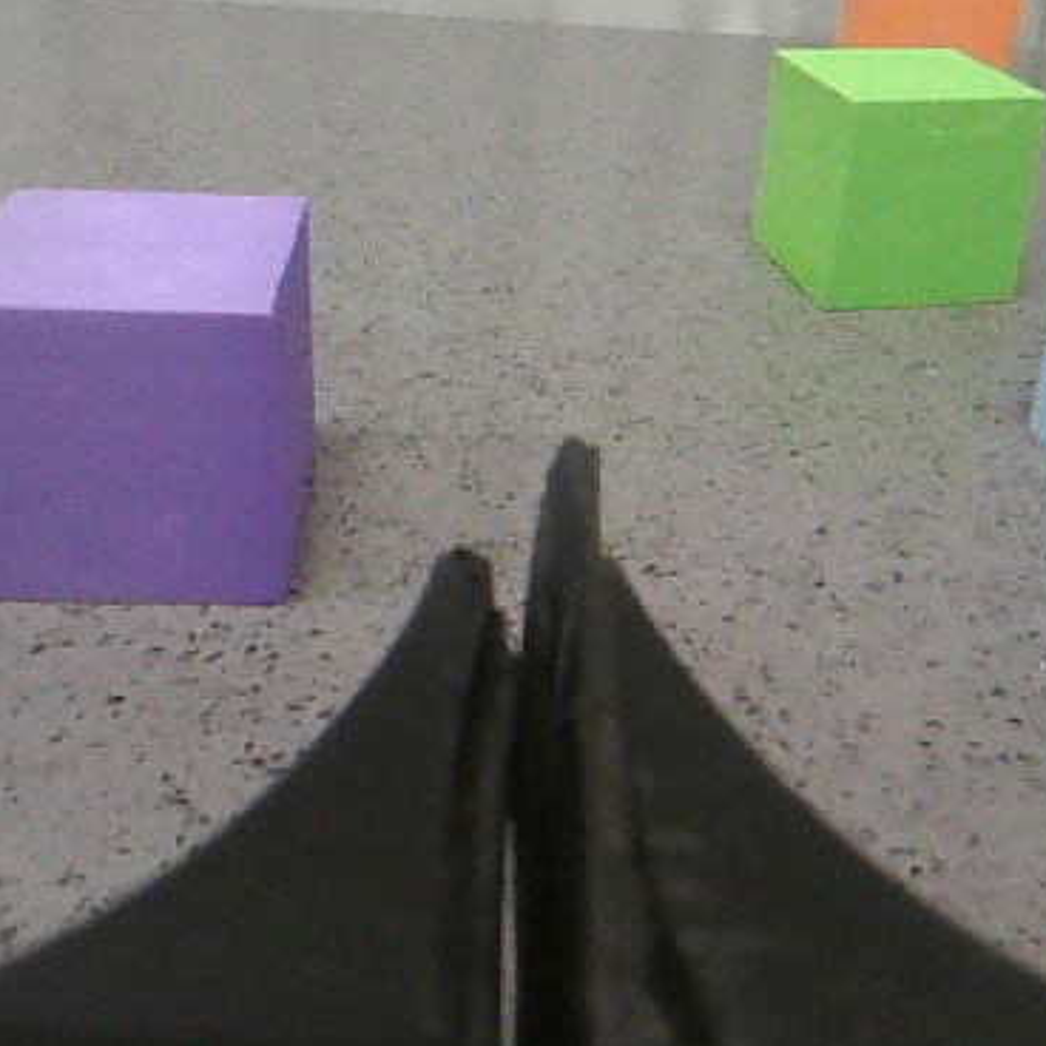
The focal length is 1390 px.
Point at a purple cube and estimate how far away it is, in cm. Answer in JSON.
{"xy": [115, 336], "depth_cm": 23.8}
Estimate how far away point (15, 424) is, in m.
0.243
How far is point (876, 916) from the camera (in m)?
0.069
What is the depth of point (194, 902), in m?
0.066
